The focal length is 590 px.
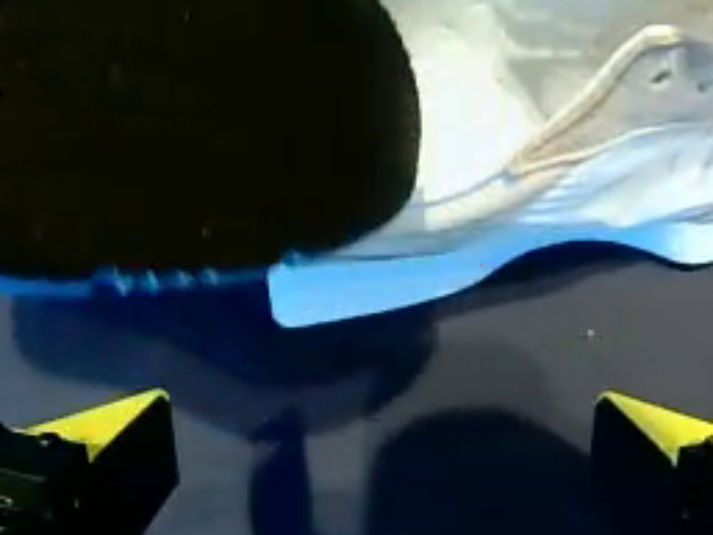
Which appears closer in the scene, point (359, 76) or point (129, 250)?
point (129, 250)

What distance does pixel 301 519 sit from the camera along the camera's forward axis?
0.198 m

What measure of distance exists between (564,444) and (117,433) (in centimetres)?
15.4

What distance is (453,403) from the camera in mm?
199

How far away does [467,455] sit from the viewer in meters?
0.193

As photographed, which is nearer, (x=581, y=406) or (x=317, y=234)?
(x=317, y=234)

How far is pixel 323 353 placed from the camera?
211 millimetres

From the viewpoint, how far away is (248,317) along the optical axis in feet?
0.721

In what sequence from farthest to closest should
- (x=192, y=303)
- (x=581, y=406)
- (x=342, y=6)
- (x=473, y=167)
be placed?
(x=192, y=303), (x=581, y=406), (x=473, y=167), (x=342, y=6)

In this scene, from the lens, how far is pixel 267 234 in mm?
78

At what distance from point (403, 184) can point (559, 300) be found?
12.2 cm

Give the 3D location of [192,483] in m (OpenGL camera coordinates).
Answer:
(-0.062, -0.084, -0.207)

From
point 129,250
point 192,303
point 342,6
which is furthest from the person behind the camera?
point 192,303

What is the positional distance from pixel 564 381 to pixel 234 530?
132 millimetres

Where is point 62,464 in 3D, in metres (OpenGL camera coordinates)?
(-0.040, -0.028, -0.070)

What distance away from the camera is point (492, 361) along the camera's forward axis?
20.0 cm

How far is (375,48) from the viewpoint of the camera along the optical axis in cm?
9.4

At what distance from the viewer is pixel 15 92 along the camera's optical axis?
6.0cm

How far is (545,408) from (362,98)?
0.468ft

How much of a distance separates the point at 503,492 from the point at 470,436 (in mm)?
23

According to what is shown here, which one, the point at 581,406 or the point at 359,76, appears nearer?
the point at 359,76

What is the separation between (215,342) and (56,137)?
0.164m

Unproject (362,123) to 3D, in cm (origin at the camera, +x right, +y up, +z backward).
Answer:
(0.1, 2.3, -9.0)
